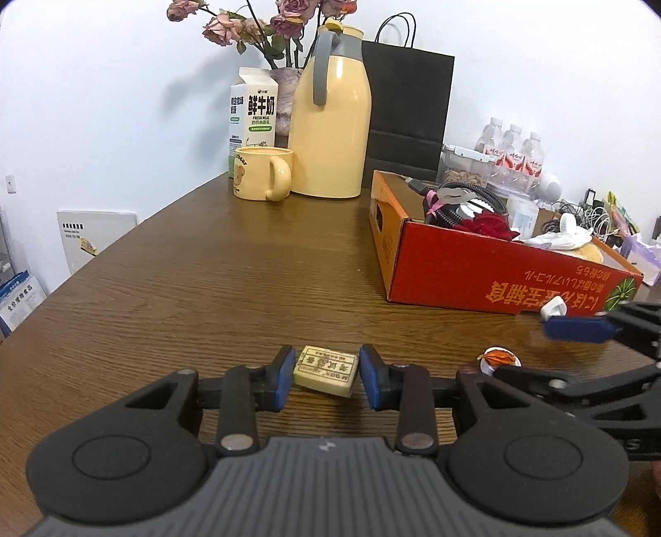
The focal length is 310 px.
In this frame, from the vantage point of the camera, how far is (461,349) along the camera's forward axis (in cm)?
20.5

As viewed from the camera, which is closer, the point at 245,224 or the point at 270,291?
the point at 270,291

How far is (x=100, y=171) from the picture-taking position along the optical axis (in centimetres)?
72.7

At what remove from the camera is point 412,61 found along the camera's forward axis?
49.7cm

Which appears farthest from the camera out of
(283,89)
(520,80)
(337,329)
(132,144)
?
(132,144)

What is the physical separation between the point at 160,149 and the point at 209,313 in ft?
2.363

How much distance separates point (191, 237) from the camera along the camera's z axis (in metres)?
0.320

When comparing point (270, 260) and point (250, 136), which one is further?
point (250, 136)

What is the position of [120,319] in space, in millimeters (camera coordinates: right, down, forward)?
(-153, 32, 189)

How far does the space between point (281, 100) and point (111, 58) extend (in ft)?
2.028

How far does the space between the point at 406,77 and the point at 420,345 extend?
21.78 inches

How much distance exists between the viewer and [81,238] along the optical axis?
2.719 feet

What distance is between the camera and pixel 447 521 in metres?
0.036

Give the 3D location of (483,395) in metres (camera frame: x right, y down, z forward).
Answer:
(0.049, 0.037, 0.083)

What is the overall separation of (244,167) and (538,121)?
75.0 cm

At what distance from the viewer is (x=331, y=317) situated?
0.739 feet

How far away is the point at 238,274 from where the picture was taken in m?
0.264
